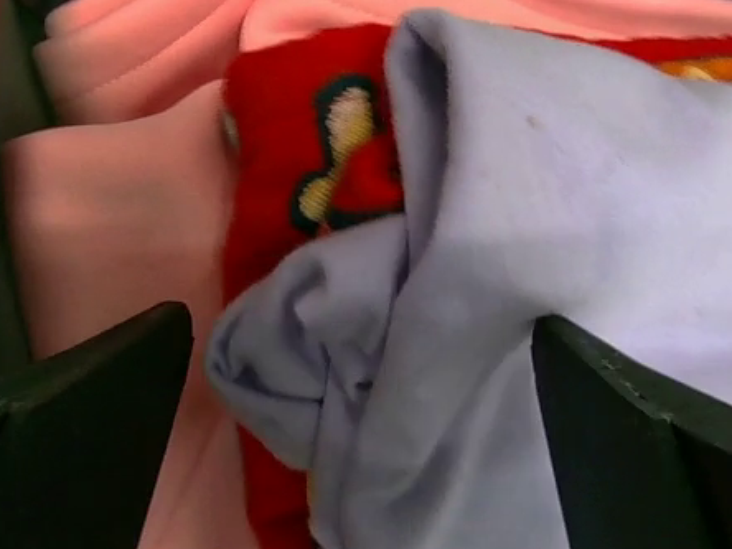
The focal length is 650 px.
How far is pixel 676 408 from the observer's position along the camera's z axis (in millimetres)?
87

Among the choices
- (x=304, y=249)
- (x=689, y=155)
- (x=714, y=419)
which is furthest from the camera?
(x=689, y=155)

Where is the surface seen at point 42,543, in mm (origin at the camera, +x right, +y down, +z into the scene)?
(-45, 37, 92)

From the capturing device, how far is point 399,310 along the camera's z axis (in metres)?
0.12

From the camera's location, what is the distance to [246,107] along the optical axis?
0.14 m

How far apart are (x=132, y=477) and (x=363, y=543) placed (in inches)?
1.89

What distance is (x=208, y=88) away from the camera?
0.15 m

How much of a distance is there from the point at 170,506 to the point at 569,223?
11.5 centimetres

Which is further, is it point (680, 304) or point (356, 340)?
point (680, 304)

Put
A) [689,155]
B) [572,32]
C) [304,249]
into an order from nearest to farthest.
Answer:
[304,249], [689,155], [572,32]

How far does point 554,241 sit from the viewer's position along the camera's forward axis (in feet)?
0.43

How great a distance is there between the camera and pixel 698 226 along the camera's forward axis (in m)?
0.16

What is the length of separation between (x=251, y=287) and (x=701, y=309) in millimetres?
122

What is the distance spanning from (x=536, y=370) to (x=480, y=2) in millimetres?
125

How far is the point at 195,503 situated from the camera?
162mm

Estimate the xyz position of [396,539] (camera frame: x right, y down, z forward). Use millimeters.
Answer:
(6, 54, 134)

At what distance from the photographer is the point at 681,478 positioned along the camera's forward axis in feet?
0.25

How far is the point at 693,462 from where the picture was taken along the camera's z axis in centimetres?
7.2

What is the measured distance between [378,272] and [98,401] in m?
0.05

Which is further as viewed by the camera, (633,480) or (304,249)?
(304,249)

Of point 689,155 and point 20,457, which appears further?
point 689,155

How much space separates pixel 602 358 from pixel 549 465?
4.9 centimetres

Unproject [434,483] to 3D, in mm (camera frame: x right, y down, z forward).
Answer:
(14, 43, 134)
